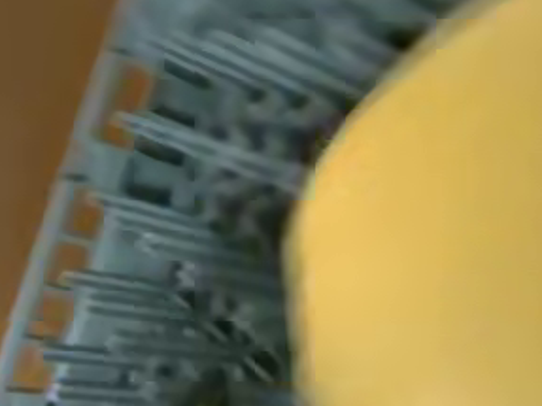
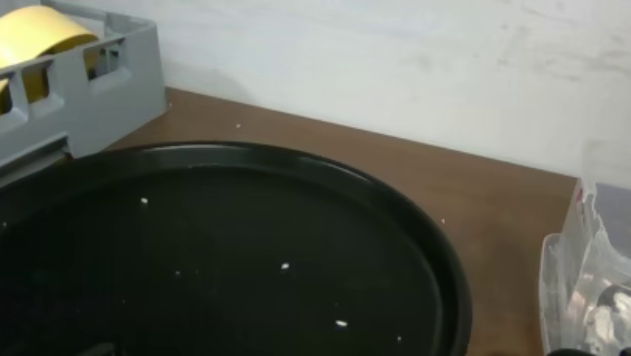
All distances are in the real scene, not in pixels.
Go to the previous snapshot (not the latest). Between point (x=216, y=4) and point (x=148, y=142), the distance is 11 cm.
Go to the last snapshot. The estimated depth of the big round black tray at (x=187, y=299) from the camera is 35 cm.
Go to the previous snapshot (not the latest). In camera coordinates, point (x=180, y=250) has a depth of 44 cm.
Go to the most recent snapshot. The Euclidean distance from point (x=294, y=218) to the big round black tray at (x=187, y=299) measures 12 cm.
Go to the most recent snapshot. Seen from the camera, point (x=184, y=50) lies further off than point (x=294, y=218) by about 24 cm.
